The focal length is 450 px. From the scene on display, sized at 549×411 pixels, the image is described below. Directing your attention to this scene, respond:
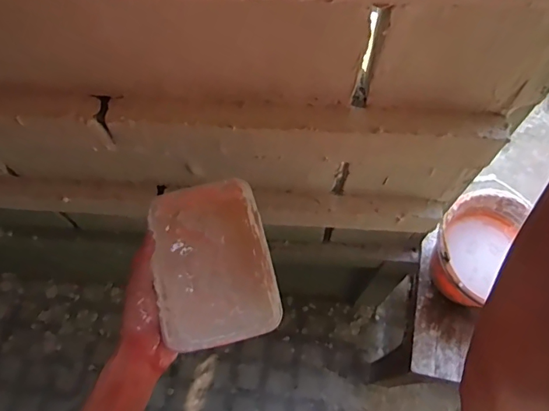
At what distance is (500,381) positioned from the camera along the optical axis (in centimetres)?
32.1

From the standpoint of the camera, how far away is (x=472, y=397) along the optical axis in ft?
1.12

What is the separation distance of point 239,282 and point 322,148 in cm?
23.4

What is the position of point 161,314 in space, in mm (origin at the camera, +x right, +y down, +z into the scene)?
(-106, 102, 426)

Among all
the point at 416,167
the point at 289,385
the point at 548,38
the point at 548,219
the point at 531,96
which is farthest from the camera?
the point at 289,385

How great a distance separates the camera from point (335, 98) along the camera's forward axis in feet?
1.89

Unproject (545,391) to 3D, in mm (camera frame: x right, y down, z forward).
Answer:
(186, 128, 310)

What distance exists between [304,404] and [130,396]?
112.1 centimetres

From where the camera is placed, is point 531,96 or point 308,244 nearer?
point 531,96

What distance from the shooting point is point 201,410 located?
1.43m

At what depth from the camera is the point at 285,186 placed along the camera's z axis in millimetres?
828

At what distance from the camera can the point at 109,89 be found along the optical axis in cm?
58.9

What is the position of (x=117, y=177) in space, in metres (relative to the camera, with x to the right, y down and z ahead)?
(-0.295, -0.052, 0.849)

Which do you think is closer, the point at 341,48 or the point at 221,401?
the point at 341,48

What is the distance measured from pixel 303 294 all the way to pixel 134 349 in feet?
3.93

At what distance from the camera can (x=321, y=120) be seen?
579mm

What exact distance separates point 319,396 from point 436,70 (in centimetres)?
123.2

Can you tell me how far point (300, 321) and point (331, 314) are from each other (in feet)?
0.40

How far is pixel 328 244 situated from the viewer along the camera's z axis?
109.6cm

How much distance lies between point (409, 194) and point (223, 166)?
333 millimetres

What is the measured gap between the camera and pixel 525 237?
32.4 centimetres

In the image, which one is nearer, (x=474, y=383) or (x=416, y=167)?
(x=474, y=383)

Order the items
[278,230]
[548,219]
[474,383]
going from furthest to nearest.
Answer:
[278,230]
[474,383]
[548,219]
